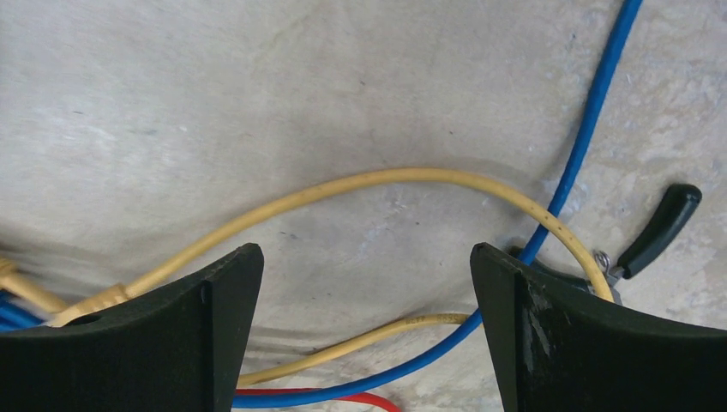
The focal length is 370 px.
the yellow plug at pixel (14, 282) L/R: Left
